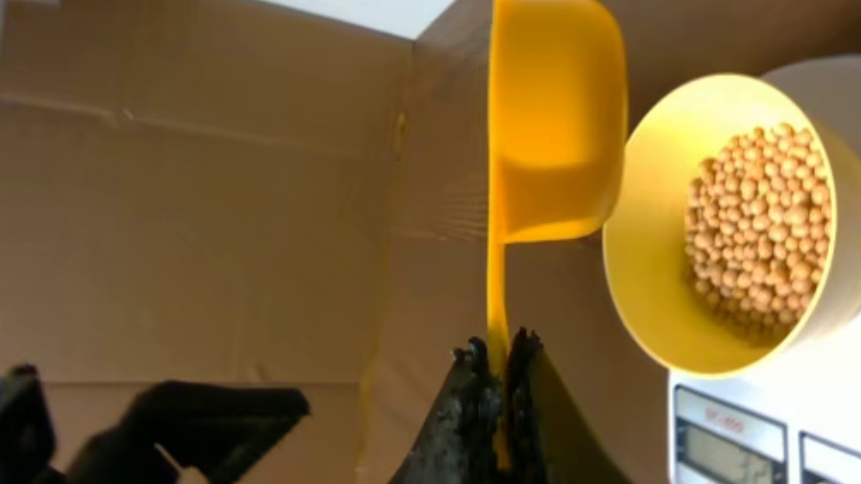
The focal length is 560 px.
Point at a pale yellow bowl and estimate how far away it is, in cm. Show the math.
Location: (716, 108)
Edge pixels: (608, 277), (860, 161)
Span in the image = √((860 - 608)² + (277 - 161)²) = 277 px
Physical span ≈ 11.5 cm
Distance from the camera = focal length · physical span / span in the image = 560 · 11.5 / 277 = 23.2 cm
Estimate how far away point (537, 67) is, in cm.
11.3
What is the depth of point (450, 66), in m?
0.788
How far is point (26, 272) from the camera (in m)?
0.742
